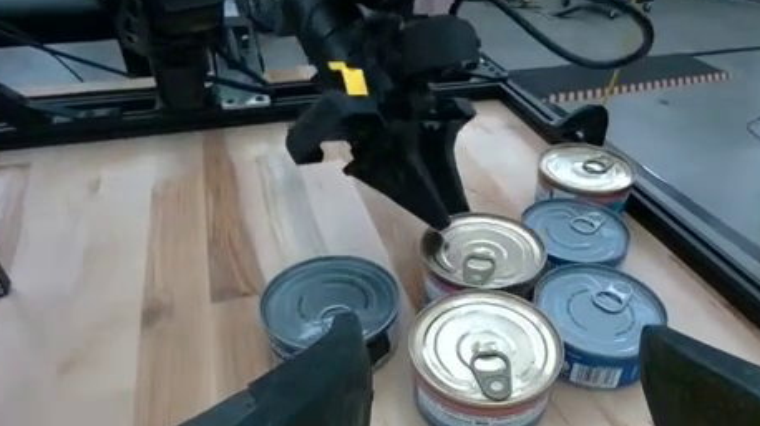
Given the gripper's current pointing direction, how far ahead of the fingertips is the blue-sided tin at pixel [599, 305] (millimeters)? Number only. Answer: 217
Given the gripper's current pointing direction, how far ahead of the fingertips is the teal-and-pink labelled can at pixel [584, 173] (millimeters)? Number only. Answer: 369
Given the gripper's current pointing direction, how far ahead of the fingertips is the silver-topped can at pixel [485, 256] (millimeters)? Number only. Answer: 245
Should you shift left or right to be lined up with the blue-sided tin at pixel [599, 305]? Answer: right
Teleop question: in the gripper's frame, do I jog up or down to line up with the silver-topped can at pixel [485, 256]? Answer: down
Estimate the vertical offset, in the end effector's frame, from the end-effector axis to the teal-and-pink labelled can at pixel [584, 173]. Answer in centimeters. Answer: down: 4.6
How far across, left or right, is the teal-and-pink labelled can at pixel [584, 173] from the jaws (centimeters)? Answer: right: 9.6
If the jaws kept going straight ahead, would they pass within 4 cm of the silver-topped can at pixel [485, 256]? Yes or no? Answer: No.
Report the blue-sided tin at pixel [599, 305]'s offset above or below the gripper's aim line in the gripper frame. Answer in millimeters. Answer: down: 100
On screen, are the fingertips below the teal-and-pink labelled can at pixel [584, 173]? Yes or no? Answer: Yes.
